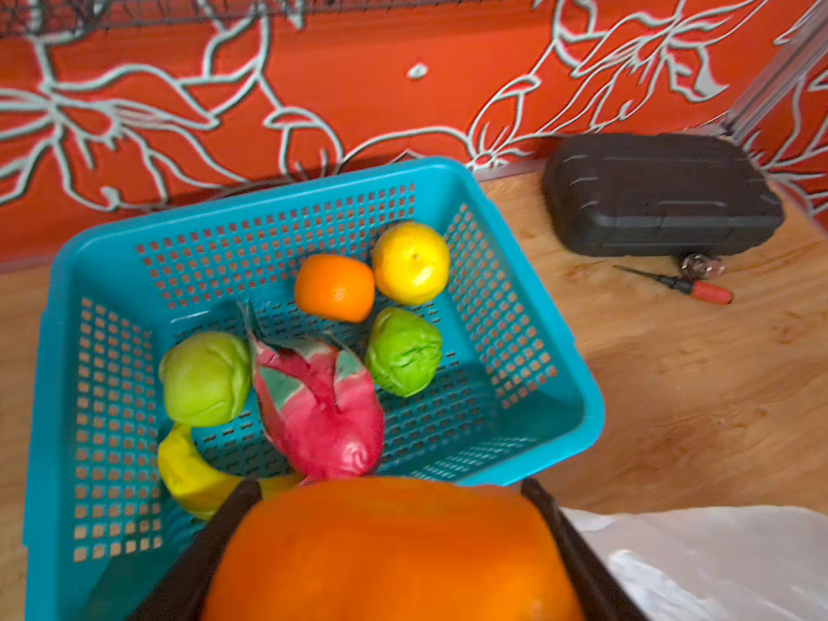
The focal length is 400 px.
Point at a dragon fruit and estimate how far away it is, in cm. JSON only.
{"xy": [320, 411], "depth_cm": 27.6}
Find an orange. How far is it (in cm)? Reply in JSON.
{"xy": [336, 280], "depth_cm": 35.1}
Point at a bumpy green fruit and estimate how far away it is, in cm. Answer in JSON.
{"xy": [206, 367], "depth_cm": 30.4}
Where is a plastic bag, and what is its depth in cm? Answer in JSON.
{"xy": [786, 574], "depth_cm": 18.5}
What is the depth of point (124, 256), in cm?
32.5
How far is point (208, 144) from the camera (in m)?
0.402
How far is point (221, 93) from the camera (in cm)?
36.6
